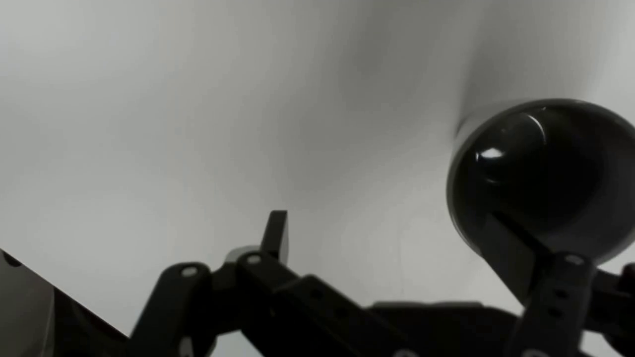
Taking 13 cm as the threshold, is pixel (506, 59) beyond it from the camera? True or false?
true

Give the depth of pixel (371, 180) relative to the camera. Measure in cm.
33.3 cm

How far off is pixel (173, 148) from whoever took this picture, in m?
0.392 m

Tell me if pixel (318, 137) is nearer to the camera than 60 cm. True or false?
true

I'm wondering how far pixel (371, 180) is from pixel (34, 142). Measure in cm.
42.3 cm

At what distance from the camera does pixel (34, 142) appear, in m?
0.454 m

